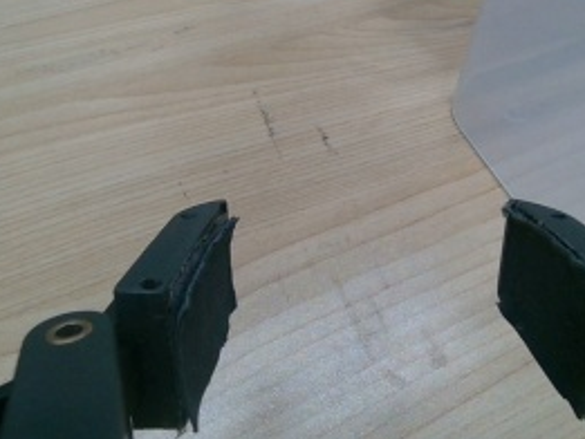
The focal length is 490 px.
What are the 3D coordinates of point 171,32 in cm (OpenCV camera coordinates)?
(-6.1, -9.5, 24.6)

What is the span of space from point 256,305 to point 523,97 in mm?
121

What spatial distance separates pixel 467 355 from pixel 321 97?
5.00 inches

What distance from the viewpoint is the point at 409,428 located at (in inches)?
5.92

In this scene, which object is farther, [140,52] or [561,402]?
[140,52]

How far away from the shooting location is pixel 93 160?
0.678ft

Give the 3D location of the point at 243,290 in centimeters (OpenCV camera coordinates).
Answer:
(-1.7, 2.5, 17.6)

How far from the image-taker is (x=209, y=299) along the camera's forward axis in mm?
88

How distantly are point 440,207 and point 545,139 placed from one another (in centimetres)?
4.6

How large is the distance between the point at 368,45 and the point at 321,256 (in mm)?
119

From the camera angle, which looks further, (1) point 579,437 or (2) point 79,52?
(2) point 79,52

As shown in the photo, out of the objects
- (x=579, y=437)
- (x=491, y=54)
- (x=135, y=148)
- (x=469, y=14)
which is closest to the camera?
(x=579, y=437)

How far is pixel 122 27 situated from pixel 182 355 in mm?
222

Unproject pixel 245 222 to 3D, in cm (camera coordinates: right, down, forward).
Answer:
(-1.8, 0.1, 19.0)

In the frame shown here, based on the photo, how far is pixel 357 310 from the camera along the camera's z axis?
0.559 ft

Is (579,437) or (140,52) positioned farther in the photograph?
(140,52)

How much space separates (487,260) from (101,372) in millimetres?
152

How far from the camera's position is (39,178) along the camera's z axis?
202 mm

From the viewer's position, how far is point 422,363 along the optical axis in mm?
160

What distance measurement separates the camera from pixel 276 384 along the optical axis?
0.159 m

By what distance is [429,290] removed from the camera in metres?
0.173

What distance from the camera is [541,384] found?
0.510 feet

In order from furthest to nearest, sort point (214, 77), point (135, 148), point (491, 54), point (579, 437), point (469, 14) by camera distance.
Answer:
point (469, 14) > point (214, 77) > point (135, 148) > point (491, 54) > point (579, 437)
